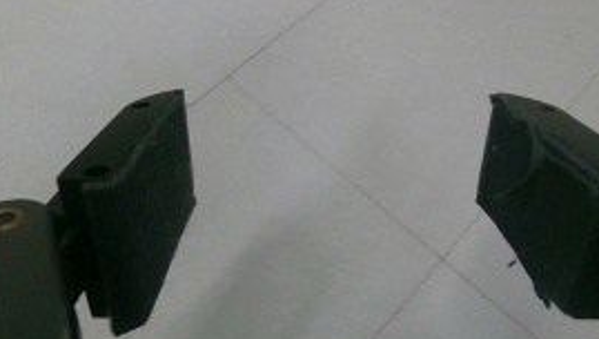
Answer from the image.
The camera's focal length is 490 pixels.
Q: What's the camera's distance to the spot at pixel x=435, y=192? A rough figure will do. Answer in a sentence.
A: The range from the camera to the spot at pixel x=435, y=192 is 0.15 meters.
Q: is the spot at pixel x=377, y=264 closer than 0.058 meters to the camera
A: no
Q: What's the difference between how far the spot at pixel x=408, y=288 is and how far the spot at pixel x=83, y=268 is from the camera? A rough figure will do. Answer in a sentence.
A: The additional distance from the camera to the spot at pixel x=408, y=288, beyond the spot at pixel x=83, y=268, is 0.06 meters.
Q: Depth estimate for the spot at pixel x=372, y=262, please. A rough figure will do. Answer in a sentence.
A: The distance from the camera to the spot at pixel x=372, y=262 is 0.14 meters.
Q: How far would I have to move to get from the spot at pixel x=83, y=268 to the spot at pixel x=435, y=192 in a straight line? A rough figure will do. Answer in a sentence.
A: A string stretched from the spot at pixel x=83, y=268 to the spot at pixel x=435, y=192 would measure 0.10 meters.
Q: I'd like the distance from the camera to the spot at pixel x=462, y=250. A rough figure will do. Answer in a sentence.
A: From where the picture was taken, the spot at pixel x=462, y=250 is about 0.14 meters away.
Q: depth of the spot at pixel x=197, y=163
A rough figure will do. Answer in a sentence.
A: The spot at pixel x=197, y=163 appears at a camera distance of 0.15 meters.
